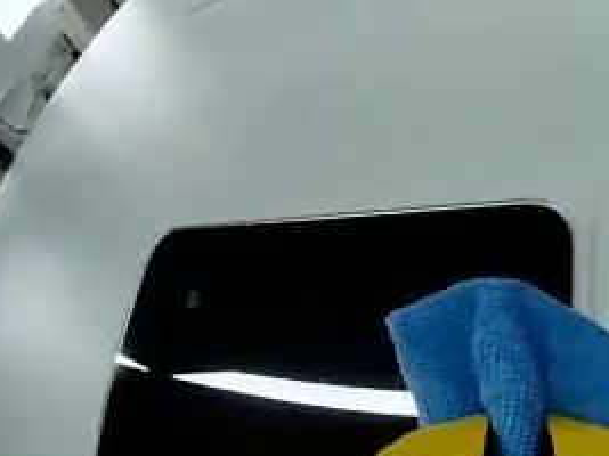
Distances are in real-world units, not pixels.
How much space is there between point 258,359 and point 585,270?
0.129m

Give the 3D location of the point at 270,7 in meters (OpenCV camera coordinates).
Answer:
(-0.041, -0.183, 0.384)

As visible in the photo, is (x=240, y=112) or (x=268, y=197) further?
(x=240, y=112)

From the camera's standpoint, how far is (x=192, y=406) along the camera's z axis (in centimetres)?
20.1

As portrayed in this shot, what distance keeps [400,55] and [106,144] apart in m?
0.295

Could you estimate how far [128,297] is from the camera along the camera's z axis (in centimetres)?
27.5

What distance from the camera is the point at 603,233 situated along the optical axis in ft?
0.455

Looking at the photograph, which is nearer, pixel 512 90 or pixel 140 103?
pixel 512 90

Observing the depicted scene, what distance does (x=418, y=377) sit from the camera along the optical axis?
0.123 meters

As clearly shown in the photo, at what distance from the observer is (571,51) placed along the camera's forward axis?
0.614 ft

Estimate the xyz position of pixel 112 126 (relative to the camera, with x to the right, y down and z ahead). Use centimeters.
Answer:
(-19.3, -9.0, 43.4)

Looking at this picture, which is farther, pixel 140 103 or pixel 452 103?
pixel 140 103

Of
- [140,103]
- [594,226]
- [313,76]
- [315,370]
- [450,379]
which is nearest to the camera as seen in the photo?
[450,379]

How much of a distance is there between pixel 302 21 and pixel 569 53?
207 millimetres

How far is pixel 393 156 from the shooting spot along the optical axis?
21.1cm

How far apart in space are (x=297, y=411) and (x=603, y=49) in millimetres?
204

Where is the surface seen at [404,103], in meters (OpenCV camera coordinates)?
(0.047, -0.061, 0.226)

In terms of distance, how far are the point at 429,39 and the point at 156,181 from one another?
0.200 meters

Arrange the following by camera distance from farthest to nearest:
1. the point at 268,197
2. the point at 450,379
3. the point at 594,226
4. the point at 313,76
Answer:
1. the point at 313,76
2. the point at 268,197
3. the point at 594,226
4. the point at 450,379

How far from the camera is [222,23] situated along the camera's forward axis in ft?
1.380

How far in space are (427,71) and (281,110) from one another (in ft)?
0.300

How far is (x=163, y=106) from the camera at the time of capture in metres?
0.387

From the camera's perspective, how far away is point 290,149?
254mm
